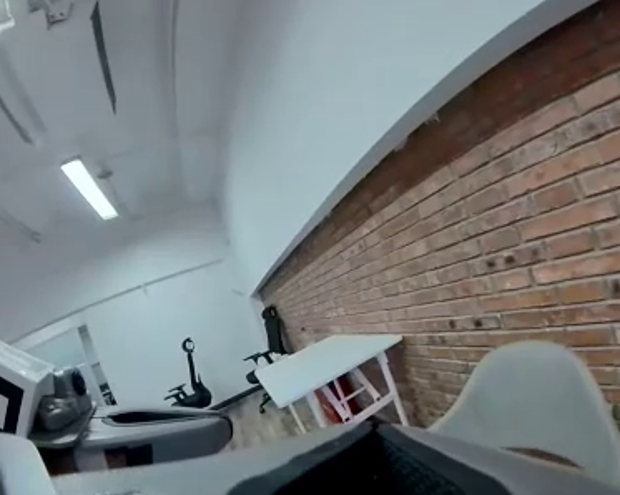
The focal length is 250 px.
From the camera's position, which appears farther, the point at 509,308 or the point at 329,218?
the point at 329,218

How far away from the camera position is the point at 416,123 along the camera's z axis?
67.1 centimetres

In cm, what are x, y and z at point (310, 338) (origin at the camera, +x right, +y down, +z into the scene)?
(-2.0, 82.7, 222.8)

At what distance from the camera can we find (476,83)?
20.85 inches

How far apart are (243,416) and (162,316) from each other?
179.9cm

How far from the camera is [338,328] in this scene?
162.2 cm

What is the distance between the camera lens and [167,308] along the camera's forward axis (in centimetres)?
343.6

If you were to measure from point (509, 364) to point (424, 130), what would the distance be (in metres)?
0.71

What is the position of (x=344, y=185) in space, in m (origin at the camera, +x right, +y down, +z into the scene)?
(0.132, -0.249, 1.001)

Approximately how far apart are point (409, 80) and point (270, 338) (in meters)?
3.05

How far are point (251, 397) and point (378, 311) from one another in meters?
3.02

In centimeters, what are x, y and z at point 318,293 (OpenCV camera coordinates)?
(5.4, 32.1, 177.4)

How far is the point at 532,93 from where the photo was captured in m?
0.41

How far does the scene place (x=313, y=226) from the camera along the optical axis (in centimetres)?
144.7

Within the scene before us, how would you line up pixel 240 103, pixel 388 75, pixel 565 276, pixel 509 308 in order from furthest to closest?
1. pixel 240 103
2. pixel 388 75
3. pixel 509 308
4. pixel 565 276

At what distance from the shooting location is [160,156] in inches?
109.93

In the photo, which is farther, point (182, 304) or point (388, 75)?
point (182, 304)

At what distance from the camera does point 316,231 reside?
154.9 cm

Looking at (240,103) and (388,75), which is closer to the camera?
(388,75)

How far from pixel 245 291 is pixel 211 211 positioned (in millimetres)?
1366

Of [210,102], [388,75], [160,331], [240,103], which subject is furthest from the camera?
[160,331]

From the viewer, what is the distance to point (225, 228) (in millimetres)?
4020

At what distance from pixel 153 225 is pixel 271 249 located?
8.976 feet
